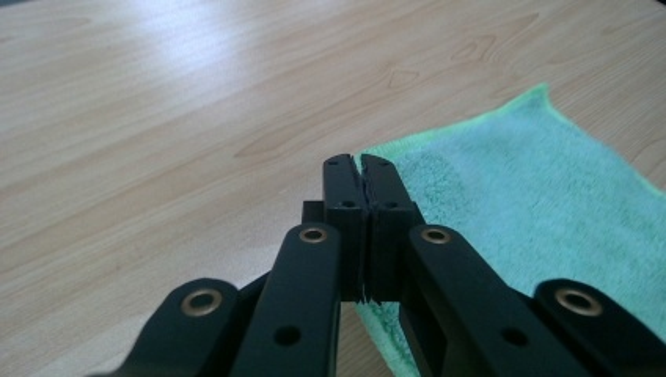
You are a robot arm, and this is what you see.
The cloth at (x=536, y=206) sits 21.2 cm from the camera.
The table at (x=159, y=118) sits 21.8 cm from the camera.
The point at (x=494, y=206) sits 20.8 cm from the camera.
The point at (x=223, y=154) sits 20.9 cm from the camera.
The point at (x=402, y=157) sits 22.0 cm from the camera.
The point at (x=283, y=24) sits 28.0 cm from the camera.
